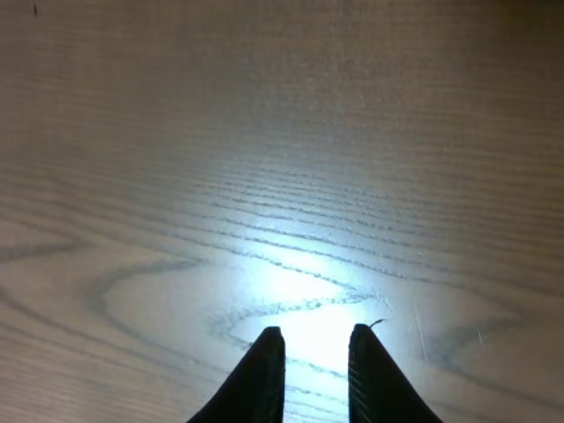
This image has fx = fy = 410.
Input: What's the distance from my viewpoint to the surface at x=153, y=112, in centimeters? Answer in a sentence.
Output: Relative to the camera, the surface at x=153, y=112 sits at a depth of 24.9 cm.
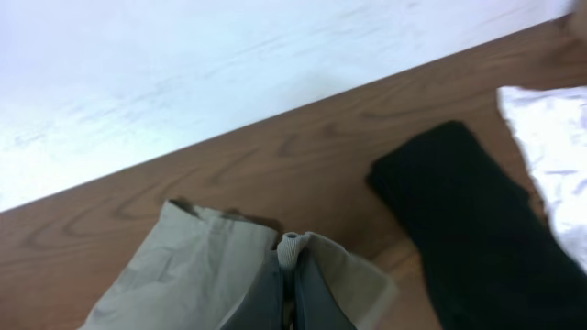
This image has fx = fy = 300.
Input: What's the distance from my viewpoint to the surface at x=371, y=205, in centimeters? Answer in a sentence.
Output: Relative to the camera, the surface at x=371, y=205 sits at a depth of 43.7 cm.
